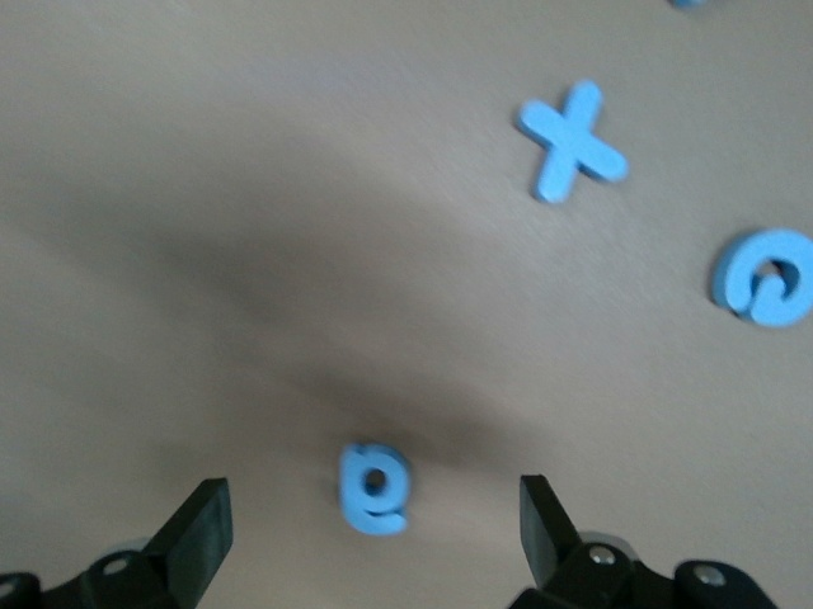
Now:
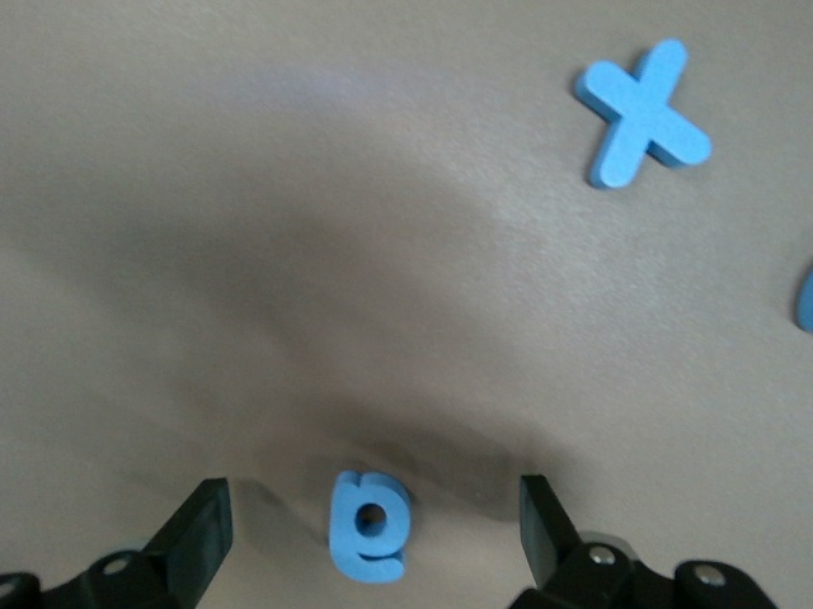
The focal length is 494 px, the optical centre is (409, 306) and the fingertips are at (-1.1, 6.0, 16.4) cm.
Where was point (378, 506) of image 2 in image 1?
[381, 471]
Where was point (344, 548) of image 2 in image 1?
[353, 506]
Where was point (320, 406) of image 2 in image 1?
[327, 389]
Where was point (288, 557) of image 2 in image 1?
[307, 515]
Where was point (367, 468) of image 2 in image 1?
[370, 440]
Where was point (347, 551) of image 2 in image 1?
[355, 508]
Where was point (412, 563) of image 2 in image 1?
[411, 518]
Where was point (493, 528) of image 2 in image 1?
[480, 488]
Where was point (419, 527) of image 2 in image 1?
[417, 487]
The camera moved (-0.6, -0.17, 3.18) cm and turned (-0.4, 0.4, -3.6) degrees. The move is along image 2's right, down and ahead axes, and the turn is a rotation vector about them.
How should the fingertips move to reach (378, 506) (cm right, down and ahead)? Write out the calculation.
In image 1: (381, 471)
Lens distortion: small
Without the rotation = (381, 471) rotated by (0.4, -0.4, 3.6) degrees = (367, 465)
Shift in y = 465 − 506 = -41 px
Pixels from centre = 465 − 306 = 159 px
Depth = (focal length × move down − pixels from centre × move ahead) ÷ shift = (494 × (-0.17) − 159 × 3.18) ÷ (-41) = (-83.98 − 505.62) ÷ (-41) = -589.6 ÷ (-41) = 14.4 cm
Right of the camera = (x − centre x) × depth ÷ focal length = (378 − 409) × 14.4 ÷ 494 = -0.9 cm
Down from the camera = (y − centre y) × depth ÷ focal length = (506 − 306) × 14.4 ÷ 494 = 5.8 cm
From the fingertips = (right, down, depth) − fingertips = (-0.9, 5.8, 14.4) − (-1.1, 6.0, 16.4) = (0.2, -0.2, -2.0) cm
Between the fingers? yes
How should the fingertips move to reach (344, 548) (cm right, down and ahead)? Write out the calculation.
In image 1: (353, 506)
Lens distortion: small
Without the rotation = (353, 506) rotated by (0.4, -0.4, 3.6) degrees = (337, 498)
Shift in y = 498 − 548 = -50 px
Pixels from centre = 498 − 306 = 192 px
Depth = (focal length × move down − pixels from centre × move ahead) ÷ shift = (494 × (-0.17) − 192 × 3.18) ÷ (-50) = (-83.98 − 610.56) ÷ (-50) = -694.54 ÷ (-50) = 13.9 cm
Right of the camera = (x − centre x) × depth ÷ focal length = (344 − 409) × 13.9 ÷ 494 = -1.8 cm
Down from the camera = (y − centre y) × depth ÷ focal length = (548 − 306) × 13.9 ÷ 494 = 6.8 cm
From the fingertips = (right, down, depth) − fingertips = (-1.8, 6.8, 13.9) − (-1.1, 6.0, 16.4) = (-0.7, 0.8, -2.5) cm
Between the fingers? maybe
